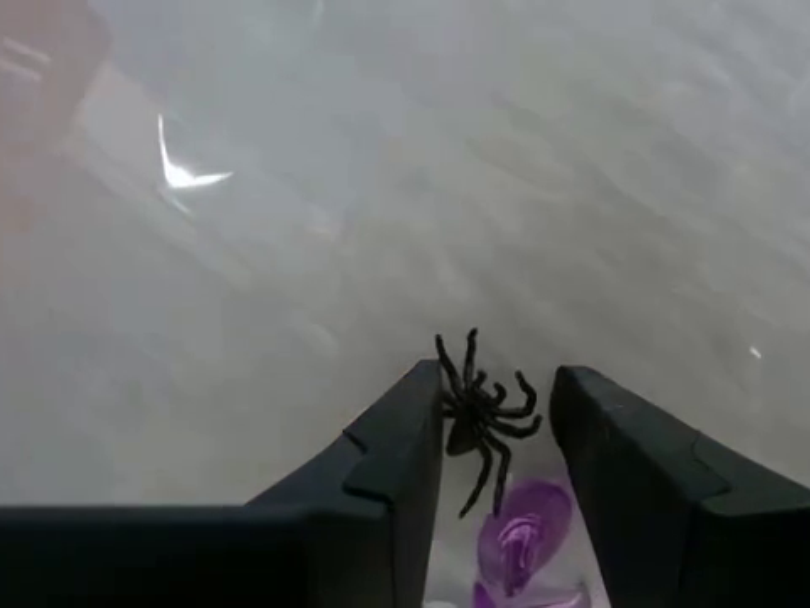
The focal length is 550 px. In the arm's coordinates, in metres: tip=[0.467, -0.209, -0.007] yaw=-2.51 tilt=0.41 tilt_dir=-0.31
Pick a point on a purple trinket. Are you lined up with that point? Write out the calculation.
Purple trinket: pixel (513, 517)
Going straight down, the gripper lands at: (514, 395)
Offset right in the image ≈ 0.001 m
Offset up in the image ≈ -0.021 m
Image right, in the arm's axes = (cos(yaw), sin(yaw)) = (cos(-2.51), sin(-2.51)) = (-0.807, -0.590)
Image up, in the arm's axes = (-sin(yaw), cos(yaw)) = (0.590, -0.807)
Move = offset right · image right + offset up · image up = 0.001 · (-0.807, -0.590) + (-0.021) · (0.590, -0.807) = (-0.013, 0.016) m
Target = tip + move = (0.467, -0.209) + (-0.013, 0.016) = (0.454, -0.193) m
Distance to move = √((-0.013)² + 0.016²) = 0.021 m
Lined up (within 0.02 m)? 0.021 ≥ 0.02, so no
